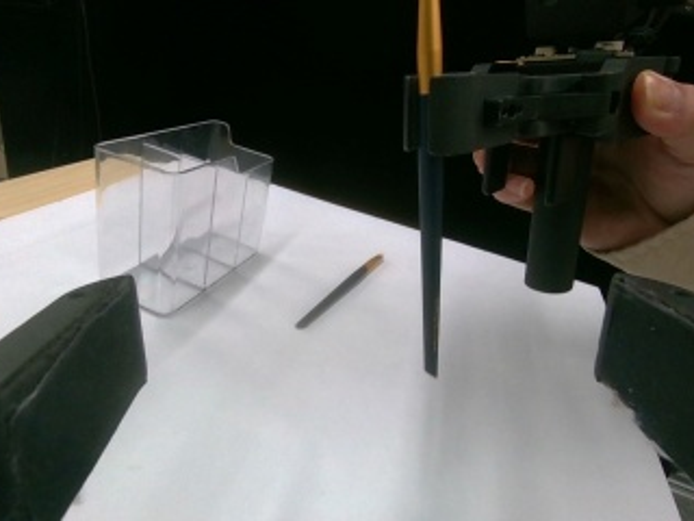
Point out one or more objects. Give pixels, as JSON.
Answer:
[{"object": "clear box", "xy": [183, 213]}]

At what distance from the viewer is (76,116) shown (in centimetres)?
120.0

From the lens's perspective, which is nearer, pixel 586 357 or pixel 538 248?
pixel 538 248

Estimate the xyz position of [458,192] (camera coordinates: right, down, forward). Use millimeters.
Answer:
(204, -126, 877)

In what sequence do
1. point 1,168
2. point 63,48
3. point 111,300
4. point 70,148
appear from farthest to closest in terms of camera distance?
point 1,168
point 70,148
point 63,48
point 111,300

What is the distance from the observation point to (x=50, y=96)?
1122 millimetres

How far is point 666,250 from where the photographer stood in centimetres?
23.9

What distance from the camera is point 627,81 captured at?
0.583ft

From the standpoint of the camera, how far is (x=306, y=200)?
1.764 ft

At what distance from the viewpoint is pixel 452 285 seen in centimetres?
43.3

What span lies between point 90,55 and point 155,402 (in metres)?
1.23

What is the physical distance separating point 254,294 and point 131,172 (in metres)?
0.13

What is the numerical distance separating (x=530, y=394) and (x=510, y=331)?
0.240ft

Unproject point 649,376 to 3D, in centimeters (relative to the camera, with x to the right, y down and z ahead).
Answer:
(5.0, 1.9, 8.0)

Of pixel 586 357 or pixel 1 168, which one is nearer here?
pixel 586 357

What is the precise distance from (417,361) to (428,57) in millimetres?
225

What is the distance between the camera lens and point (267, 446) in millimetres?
234

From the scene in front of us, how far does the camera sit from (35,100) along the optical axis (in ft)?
3.60
